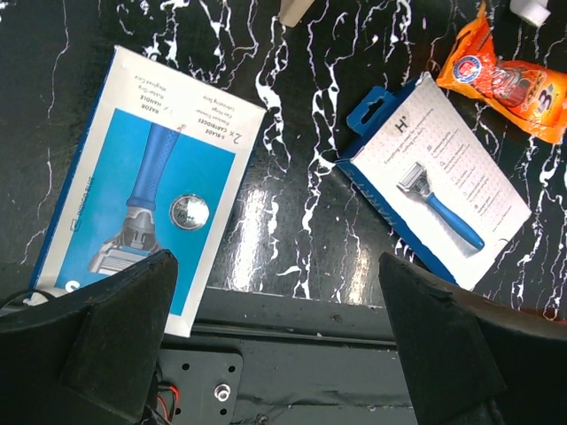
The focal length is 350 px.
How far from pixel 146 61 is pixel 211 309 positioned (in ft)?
0.698

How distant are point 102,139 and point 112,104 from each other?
0.081 ft

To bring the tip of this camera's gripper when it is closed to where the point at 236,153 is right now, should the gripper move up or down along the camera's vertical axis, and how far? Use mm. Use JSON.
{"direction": "up", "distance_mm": 67}

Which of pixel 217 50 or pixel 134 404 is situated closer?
pixel 134 404

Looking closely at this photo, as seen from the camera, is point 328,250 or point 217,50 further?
point 328,250

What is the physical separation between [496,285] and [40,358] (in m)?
0.448

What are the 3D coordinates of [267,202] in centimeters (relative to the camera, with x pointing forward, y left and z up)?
(31.2, 1.5, 1.2)

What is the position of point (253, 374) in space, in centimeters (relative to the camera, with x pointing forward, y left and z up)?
(32.0, 2.9, -14.8)

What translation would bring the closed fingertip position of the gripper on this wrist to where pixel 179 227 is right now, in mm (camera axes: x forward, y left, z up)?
(111, 78, 11)

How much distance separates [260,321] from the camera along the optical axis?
0.336m

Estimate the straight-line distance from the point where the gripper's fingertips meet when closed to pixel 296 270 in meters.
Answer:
0.180

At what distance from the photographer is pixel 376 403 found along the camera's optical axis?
36.0 cm

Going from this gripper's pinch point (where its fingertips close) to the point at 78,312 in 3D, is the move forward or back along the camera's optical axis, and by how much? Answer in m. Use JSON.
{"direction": "back", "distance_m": 0.069}

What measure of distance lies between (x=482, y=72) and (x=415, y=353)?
1.059ft

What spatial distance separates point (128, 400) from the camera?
10.2 centimetres

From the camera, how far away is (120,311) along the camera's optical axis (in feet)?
0.316

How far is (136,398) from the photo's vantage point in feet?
0.355

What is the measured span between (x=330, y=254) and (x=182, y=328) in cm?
14.8

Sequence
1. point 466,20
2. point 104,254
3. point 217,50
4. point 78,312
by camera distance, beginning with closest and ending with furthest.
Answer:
point 78,312 < point 104,254 < point 217,50 < point 466,20

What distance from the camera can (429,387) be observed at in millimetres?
101

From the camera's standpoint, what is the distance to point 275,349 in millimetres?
326

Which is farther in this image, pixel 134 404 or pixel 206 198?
pixel 206 198

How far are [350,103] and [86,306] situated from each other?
0.297 meters

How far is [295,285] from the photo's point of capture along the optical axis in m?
0.327

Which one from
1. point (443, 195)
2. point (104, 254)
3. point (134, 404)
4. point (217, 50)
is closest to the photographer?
point (134, 404)

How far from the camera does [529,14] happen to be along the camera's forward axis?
351mm

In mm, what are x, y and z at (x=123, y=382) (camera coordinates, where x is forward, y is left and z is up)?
(99, 47, -48)
